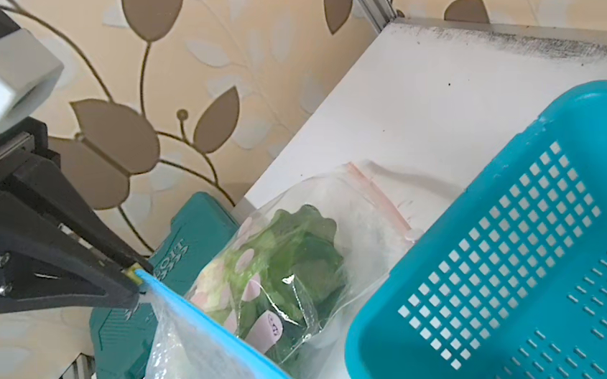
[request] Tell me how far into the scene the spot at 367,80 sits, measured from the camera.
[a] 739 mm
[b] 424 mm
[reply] [a] 739 mm
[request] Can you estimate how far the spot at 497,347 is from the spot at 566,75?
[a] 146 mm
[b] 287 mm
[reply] [b] 287 mm
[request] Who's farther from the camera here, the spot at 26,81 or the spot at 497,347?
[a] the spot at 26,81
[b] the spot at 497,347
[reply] [b] the spot at 497,347
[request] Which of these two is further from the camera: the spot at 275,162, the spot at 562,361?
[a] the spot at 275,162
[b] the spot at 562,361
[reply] [a] the spot at 275,162
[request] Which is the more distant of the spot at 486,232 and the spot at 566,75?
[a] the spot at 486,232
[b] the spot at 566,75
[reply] [b] the spot at 566,75
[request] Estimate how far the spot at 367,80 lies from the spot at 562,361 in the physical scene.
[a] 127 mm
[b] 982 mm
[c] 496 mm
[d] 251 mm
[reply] [c] 496 mm
